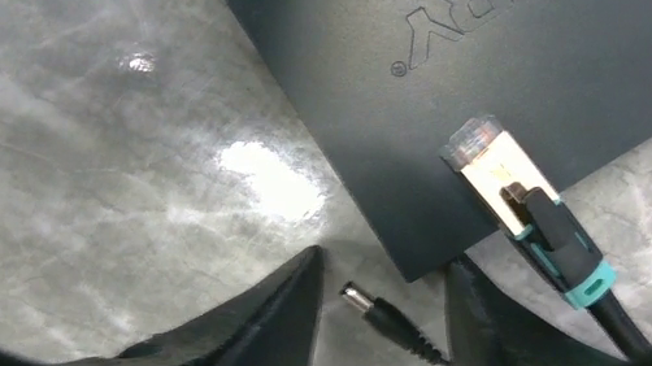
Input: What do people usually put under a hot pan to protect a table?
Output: A trivet
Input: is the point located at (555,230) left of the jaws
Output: No
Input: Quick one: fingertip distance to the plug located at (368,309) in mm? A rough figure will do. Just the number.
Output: 16
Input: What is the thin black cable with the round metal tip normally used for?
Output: Supplying power to a device
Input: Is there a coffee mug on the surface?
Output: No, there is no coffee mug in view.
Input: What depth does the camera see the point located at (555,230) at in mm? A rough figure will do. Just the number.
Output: 92
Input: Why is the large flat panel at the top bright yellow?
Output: The panel isn't yellow; it is dark grey.
